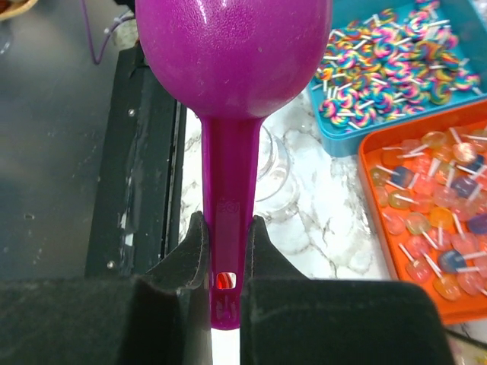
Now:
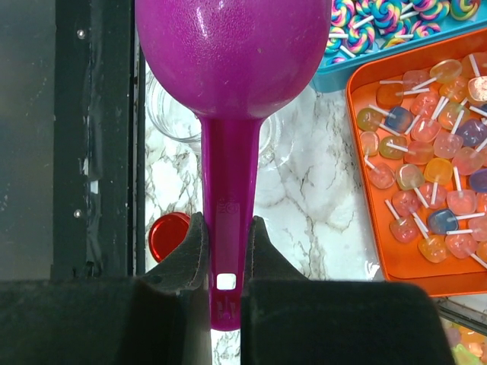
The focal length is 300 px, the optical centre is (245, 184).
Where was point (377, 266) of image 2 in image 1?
hidden
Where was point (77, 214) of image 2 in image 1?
[110, 265]
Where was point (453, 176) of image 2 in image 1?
[453, 221]
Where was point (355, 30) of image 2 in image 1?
[360, 110]
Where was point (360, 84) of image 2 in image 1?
[368, 149]
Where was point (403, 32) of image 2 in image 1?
[397, 112]
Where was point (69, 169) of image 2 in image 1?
[107, 223]
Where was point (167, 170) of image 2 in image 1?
hidden
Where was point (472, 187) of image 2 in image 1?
[471, 230]
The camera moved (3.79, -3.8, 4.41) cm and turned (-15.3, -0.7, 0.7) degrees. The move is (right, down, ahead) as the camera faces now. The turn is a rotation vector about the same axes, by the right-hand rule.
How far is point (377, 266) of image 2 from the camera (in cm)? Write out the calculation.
Match in image 1: hidden, so can't triangulate
Depth ≈ 27.9 cm
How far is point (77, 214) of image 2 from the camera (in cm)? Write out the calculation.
Match in image 1: (110, 265)
Lens distortion: small
Corrected for the turn = (110, 265) rotated by (15.3, 0.7, -0.7) degrees = (120, 184)
Shift in x = 120 - 77 = 43 px
Pixels from centre = 120 - 245 = -125 px
Depth = (focal length · move right - pixels from centre · move ahead) / shift = (300 · 3.79 - (-125) · 4.41) / 43 = (1137 - (-551.25)) / 43 = 1688.25 / 43 = 39.3 cm
